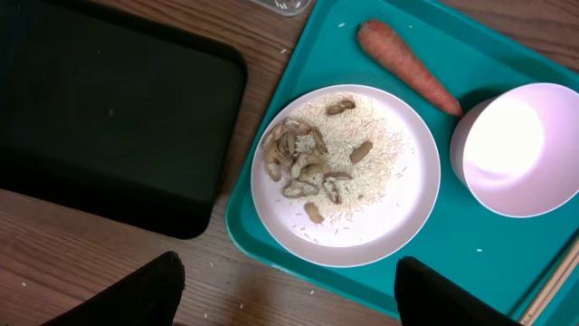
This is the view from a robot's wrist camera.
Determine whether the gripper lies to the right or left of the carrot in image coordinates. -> Left
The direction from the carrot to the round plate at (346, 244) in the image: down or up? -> Down
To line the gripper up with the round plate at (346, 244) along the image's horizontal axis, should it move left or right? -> Right
